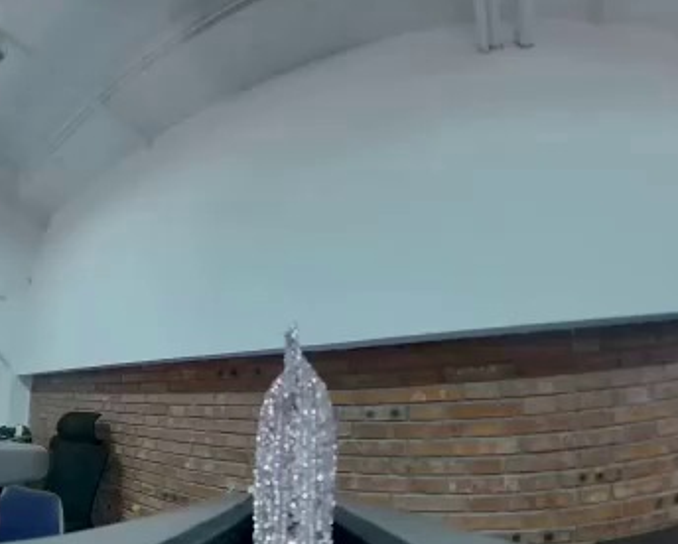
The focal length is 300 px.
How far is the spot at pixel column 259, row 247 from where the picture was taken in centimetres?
117.8

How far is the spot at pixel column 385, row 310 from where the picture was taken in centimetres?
91.7

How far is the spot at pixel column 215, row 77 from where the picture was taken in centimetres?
169.4

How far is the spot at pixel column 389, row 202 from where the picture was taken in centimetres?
108.7

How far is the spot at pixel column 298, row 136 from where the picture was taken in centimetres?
139.9

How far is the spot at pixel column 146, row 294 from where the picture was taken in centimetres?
129.6

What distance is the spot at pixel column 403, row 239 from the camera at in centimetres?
100.7

